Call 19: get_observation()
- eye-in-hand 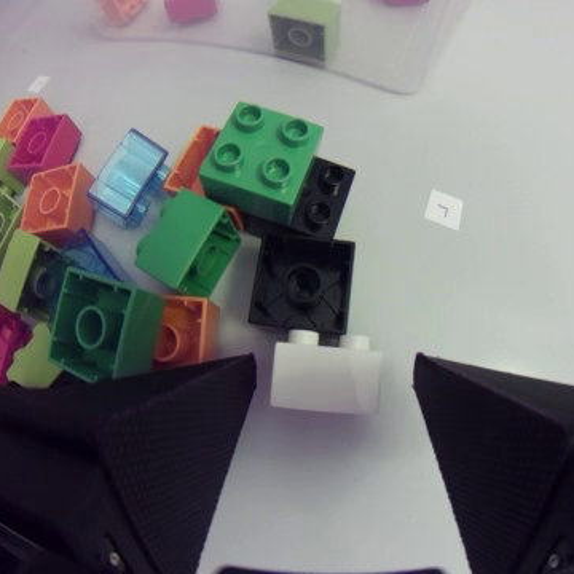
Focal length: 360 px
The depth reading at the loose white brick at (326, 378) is 4.0 in.
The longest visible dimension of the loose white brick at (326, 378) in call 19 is 1.2 in.
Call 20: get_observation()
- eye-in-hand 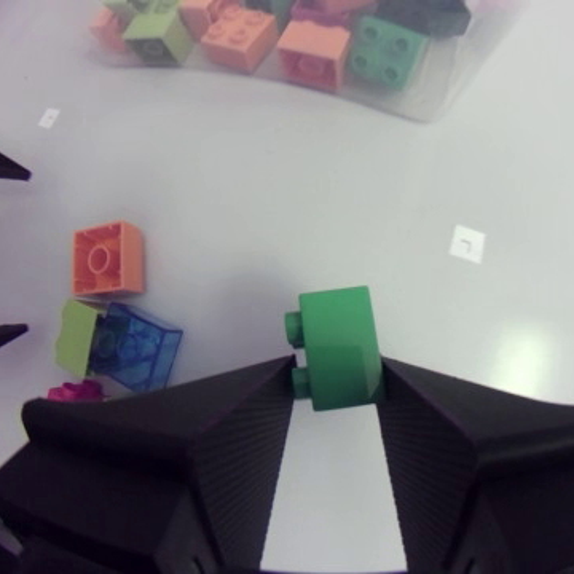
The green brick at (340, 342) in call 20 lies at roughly 3.8 in from the camera.
